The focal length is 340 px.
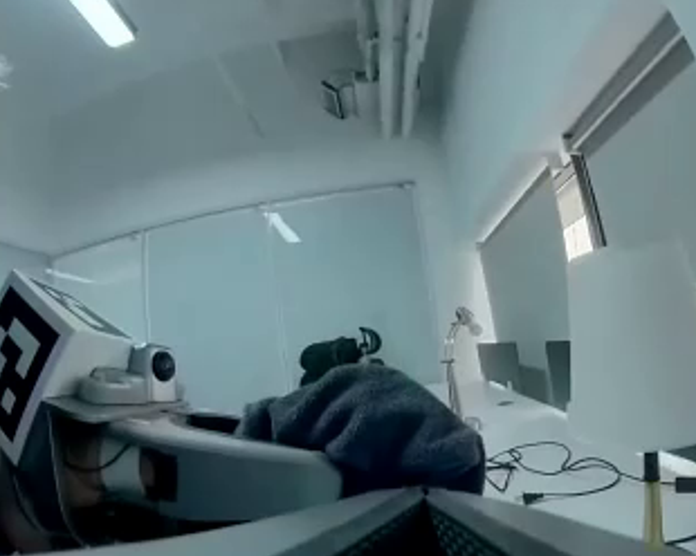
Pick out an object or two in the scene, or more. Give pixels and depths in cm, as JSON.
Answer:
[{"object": "lamp", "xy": [645, 348], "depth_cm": 19.3}]

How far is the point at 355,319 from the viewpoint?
2549 millimetres

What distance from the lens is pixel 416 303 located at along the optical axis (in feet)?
8.238

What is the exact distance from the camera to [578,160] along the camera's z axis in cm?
110.9

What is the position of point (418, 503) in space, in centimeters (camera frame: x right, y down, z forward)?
(1.8, 6.7, 8.6)

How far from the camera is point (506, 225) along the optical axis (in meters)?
1.848

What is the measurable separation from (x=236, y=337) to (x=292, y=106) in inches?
78.42

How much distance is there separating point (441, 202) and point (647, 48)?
2.012m

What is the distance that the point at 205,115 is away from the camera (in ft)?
10.053

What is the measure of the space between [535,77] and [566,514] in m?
1.308

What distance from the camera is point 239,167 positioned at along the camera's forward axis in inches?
115.44

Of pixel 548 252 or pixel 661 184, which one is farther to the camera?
pixel 548 252

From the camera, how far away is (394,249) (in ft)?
8.598

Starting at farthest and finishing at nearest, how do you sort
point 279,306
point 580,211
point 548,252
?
point 279,306 → point 548,252 → point 580,211

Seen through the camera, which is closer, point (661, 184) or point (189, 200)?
point (661, 184)

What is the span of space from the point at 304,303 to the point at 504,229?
1533mm

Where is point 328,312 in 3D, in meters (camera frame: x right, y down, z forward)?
(-0.147, 0.258, 2.586)

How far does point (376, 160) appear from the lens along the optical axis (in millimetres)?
2784
